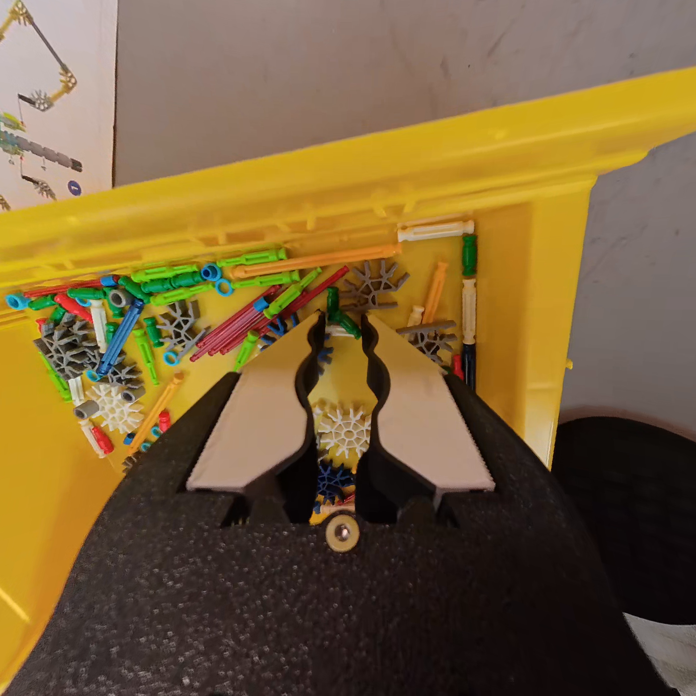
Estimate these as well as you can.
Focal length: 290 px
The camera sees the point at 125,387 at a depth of 7 inches.
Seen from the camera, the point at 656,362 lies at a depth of 6 inches.
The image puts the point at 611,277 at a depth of 5 inches.
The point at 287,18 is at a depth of 4 inches.
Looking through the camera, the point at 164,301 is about 6 inches away.
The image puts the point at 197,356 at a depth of 7 inches.
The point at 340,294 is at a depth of 6 inches.
